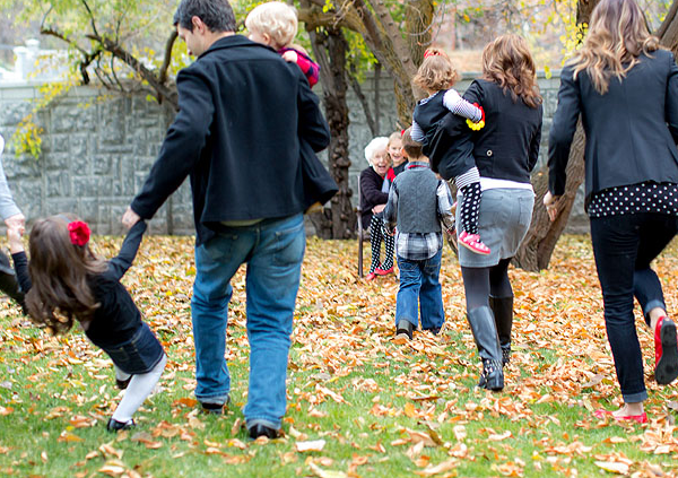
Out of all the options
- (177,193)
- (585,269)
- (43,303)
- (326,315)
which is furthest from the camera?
(177,193)

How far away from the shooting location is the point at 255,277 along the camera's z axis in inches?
151

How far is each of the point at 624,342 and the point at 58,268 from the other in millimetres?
2442

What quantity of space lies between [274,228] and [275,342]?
49 cm

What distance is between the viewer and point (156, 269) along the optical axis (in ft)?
30.0

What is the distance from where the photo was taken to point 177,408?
4.23 meters

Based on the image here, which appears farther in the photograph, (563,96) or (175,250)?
(175,250)

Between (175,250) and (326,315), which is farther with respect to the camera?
(175,250)

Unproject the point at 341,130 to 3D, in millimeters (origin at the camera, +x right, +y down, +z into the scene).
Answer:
(41, -1548, 12885)

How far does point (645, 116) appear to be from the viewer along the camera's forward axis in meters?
3.84

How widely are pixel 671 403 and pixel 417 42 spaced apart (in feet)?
22.3

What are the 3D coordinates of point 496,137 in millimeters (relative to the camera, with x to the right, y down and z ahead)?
(795, -513, 4527)

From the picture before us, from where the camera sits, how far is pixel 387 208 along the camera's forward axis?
6.37m

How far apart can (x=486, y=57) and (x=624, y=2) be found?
0.88m

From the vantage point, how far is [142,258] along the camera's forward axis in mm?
10388

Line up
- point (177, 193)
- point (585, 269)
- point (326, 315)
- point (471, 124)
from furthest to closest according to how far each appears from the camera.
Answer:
point (177, 193) > point (585, 269) > point (326, 315) > point (471, 124)

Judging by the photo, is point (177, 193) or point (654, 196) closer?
point (654, 196)

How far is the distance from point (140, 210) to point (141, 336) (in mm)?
599

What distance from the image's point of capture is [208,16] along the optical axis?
12.3ft

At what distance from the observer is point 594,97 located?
392cm

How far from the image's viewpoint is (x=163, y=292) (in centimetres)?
771

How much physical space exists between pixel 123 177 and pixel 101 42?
2.29 meters

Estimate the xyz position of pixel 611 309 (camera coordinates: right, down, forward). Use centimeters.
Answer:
(122, 31, 402)
